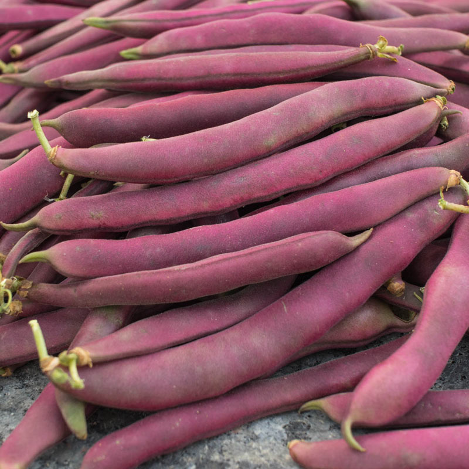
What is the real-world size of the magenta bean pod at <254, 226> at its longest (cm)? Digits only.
12.5
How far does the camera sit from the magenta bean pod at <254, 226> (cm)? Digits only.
23.6
